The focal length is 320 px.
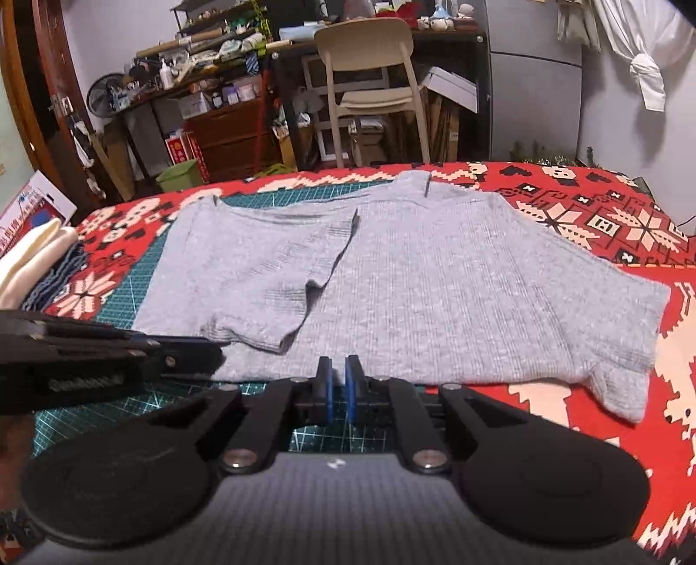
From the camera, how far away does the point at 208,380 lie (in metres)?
0.185

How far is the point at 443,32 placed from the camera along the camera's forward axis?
102.6 centimetres

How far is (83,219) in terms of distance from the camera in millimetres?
1365

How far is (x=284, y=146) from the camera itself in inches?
61.49

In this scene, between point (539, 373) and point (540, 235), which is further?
point (540, 235)

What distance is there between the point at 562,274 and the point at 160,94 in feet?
6.791

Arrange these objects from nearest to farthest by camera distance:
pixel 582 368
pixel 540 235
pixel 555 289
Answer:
1. pixel 582 368
2. pixel 555 289
3. pixel 540 235

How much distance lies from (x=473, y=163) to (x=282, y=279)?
29.3cm

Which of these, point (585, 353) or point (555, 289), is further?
point (555, 289)

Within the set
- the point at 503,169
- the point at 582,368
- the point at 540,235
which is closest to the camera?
the point at 582,368

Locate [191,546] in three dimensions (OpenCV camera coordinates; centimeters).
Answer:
(-2.1, 3.8, 3.2)

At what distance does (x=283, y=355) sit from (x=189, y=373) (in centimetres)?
5.7

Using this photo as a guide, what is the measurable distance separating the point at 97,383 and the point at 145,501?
8.6 centimetres

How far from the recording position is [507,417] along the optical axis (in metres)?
0.068

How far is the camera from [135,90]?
1461 mm

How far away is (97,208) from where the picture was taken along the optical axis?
5.141ft

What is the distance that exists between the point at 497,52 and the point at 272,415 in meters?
1.553

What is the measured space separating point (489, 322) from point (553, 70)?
1554 millimetres

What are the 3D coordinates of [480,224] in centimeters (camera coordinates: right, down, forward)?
(11.9, -5.2, 24.5)

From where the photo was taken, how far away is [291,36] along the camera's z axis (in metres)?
1.098

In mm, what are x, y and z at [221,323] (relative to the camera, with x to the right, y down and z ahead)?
(-77, 24, 205)

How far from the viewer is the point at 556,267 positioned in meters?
0.199
